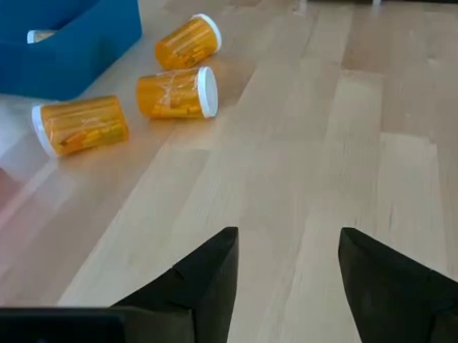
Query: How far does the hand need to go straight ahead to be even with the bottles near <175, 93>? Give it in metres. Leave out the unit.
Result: 0.223
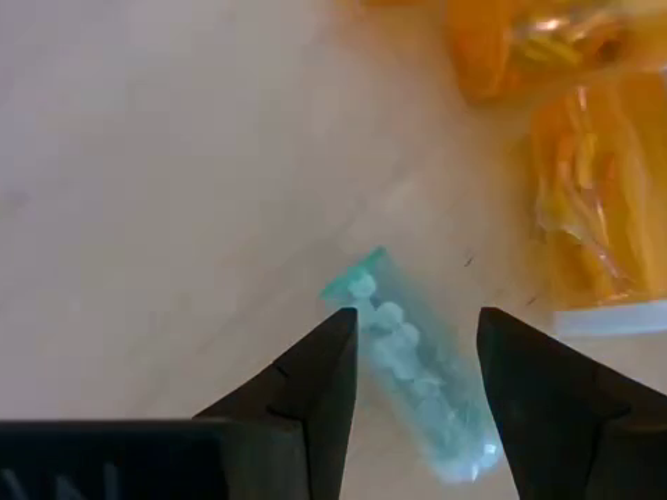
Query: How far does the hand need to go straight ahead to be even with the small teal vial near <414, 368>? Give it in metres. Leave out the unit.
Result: 0.019
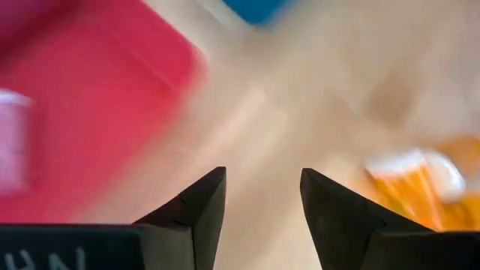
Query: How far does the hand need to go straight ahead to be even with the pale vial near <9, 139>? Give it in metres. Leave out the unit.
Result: 0.045
